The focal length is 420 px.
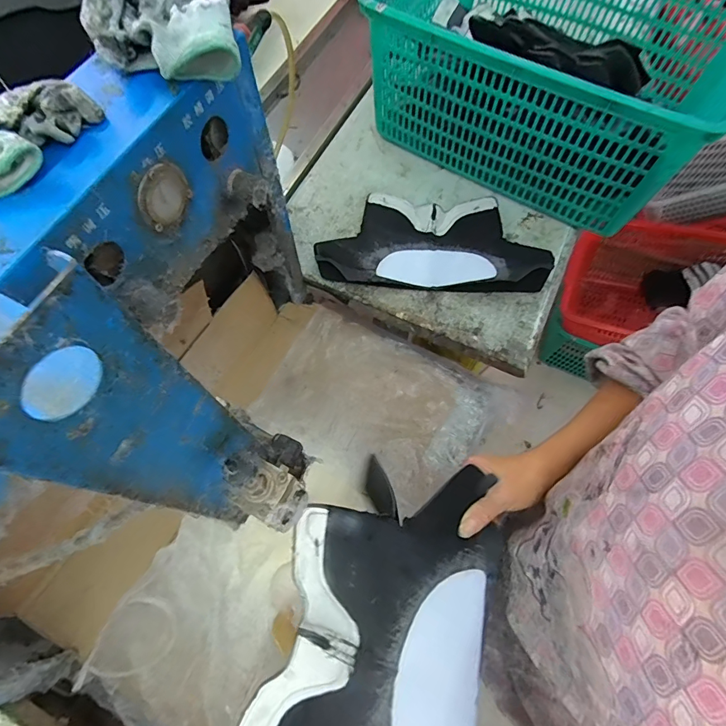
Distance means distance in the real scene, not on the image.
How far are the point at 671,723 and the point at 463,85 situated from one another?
0.742 meters

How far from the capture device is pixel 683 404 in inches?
9.34

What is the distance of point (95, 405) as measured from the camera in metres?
0.138

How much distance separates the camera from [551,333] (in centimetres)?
126.3

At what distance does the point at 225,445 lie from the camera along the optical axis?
24.6 centimetres

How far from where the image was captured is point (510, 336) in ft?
2.215

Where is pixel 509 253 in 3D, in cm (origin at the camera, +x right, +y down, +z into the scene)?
(23.7, -17.9, 69.6)

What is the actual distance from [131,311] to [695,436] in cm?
42.0

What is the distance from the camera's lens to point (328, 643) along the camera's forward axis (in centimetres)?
36.8

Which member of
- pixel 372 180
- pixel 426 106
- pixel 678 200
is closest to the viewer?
pixel 426 106

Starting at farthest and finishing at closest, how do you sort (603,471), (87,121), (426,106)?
(426,106)
(87,121)
(603,471)

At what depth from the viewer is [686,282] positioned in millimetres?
1202

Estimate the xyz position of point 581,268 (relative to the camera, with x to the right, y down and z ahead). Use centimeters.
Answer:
(56.0, -24.4, 110.8)

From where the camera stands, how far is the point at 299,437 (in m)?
0.701

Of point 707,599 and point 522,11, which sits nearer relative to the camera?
point 707,599

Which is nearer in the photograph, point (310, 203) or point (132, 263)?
point (132, 263)

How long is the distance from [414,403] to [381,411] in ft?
0.185

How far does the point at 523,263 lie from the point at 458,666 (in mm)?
547

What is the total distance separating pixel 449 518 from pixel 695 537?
8.95 inches

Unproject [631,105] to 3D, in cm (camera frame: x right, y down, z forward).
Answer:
(33.8, -32.5, 54.9)

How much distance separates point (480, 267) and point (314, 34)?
76.3 cm

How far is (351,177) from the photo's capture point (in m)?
0.812

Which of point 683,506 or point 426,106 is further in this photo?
point 426,106
